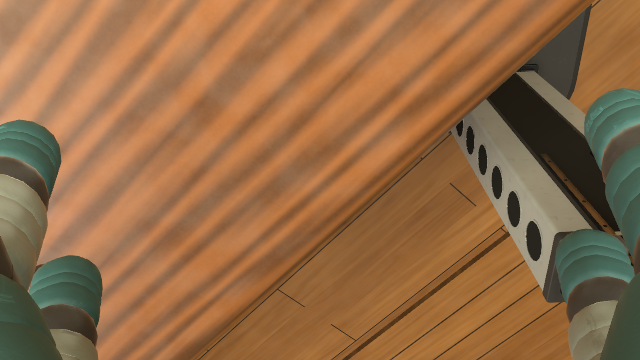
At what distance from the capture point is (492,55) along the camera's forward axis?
0.435m

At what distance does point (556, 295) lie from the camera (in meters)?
0.716

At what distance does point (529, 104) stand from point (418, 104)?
694 millimetres

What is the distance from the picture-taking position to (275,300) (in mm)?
1907

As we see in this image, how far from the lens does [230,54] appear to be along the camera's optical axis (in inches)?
16.90

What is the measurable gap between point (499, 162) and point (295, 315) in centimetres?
124.5

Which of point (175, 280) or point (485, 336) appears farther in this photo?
point (485, 336)

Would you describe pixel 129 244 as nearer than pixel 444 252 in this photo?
Yes

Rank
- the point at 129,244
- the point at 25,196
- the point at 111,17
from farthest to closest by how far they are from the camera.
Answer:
the point at 129,244 → the point at 111,17 → the point at 25,196

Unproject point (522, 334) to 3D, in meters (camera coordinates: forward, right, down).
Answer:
(2.023, 0.773, 0.589)

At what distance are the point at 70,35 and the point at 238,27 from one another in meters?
0.133

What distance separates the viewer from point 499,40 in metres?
0.429

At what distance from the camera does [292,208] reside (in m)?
0.504

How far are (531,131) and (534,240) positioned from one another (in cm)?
26.9

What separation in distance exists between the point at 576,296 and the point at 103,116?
42.1 centimetres

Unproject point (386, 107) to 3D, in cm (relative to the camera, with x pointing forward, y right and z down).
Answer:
(45.5, 5.7, -6.2)

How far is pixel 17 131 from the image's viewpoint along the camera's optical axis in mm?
110

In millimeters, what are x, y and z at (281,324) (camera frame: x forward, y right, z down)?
(1966, -143, 536)

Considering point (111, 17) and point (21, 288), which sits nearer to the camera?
point (21, 288)

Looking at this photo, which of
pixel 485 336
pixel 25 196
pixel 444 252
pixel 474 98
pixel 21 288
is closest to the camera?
pixel 21 288

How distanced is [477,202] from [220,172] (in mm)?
1379

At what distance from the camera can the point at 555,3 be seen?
416 mm

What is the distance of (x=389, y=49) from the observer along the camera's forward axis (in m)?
0.430
